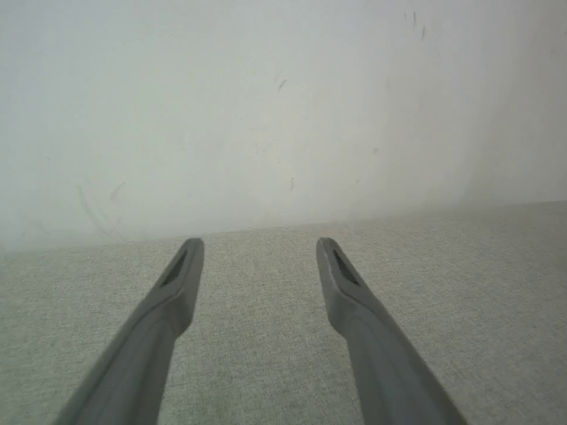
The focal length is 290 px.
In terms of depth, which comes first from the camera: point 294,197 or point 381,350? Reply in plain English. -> Point 381,350.
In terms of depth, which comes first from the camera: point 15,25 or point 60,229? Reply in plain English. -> Point 15,25.
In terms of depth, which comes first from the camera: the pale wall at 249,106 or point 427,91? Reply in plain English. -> The pale wall at 249,106.
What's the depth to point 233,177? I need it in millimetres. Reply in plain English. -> 382 mm.
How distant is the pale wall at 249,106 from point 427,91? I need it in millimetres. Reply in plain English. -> roughly 257 mm
